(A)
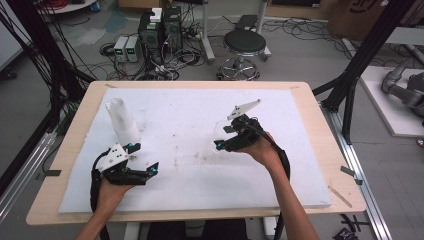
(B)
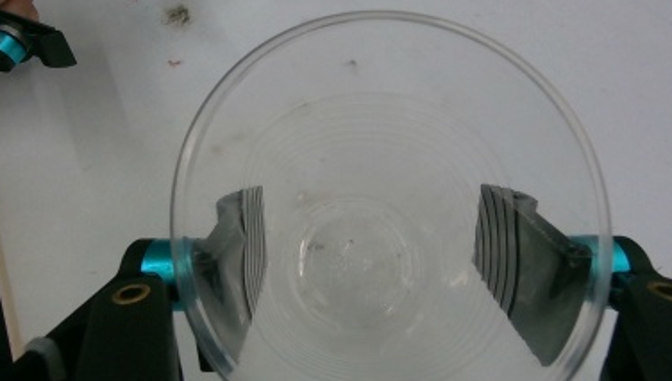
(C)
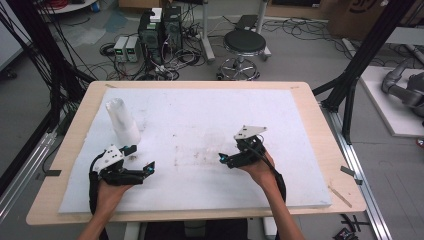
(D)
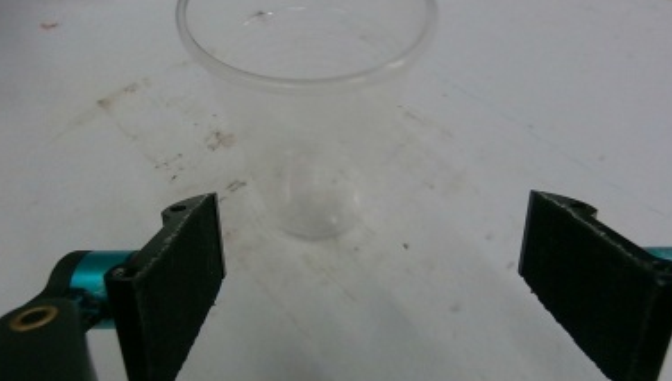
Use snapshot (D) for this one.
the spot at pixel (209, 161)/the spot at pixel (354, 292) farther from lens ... the spot at pixel (209, 161)
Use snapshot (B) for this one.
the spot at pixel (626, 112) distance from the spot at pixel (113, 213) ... 33.8 centimeters
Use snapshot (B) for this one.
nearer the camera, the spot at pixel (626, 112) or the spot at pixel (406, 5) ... the spot at pixel (626, 112)
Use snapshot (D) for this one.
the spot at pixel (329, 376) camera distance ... 13.8 centimeters
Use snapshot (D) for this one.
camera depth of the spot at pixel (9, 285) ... 15.2 centimeters
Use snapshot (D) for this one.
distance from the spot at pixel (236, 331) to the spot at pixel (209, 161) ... 8.5 centimeters
